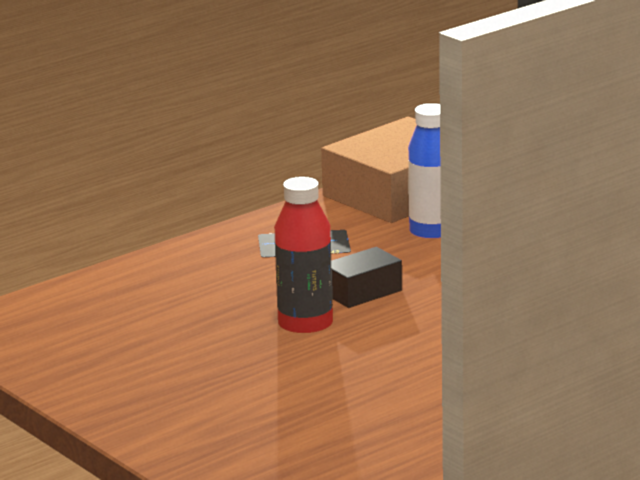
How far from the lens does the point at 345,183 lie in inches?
93.58

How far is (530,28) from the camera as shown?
1.46 m

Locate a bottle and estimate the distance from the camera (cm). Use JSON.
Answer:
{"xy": [303, 260], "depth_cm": 209.5}

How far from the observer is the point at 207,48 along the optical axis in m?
5.36

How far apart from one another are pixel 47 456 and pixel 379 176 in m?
1.45

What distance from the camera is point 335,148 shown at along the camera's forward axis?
238.5cm

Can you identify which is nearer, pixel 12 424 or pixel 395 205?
pixel 395 205

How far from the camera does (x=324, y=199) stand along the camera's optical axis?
2.40 meters

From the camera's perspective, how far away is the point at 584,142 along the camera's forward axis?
1.52 metres

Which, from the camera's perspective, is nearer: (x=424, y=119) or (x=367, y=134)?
(x=424, y=119)

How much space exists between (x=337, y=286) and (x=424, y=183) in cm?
17.0

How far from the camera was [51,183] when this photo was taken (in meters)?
4.65

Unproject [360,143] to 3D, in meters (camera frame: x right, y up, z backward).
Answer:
(0.040, 0.096, -2.396)

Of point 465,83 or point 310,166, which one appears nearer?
point 465,83

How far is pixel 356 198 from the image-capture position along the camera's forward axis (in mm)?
2371

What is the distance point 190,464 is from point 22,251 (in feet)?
8.16

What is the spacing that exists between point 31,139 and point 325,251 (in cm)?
283.9

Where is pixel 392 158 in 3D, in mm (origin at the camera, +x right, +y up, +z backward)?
(71, 80, -2356)
